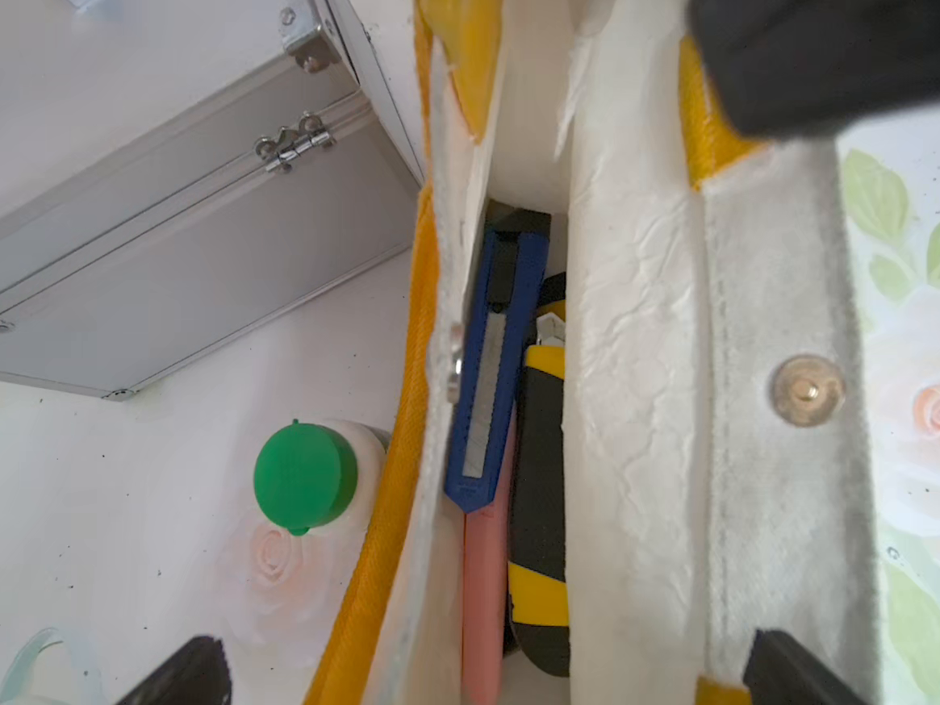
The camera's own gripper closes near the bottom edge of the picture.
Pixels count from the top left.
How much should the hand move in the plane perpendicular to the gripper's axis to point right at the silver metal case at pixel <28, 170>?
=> 18.3 cm to the left, 5.4 cm up
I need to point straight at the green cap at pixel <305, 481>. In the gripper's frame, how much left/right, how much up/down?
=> 7.6 cm to the left, 5.2 cm down
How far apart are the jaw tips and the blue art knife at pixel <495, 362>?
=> 15.2 cm
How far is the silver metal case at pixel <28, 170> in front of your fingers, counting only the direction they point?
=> 16.1 cm
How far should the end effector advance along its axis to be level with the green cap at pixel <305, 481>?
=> 11.5 cm
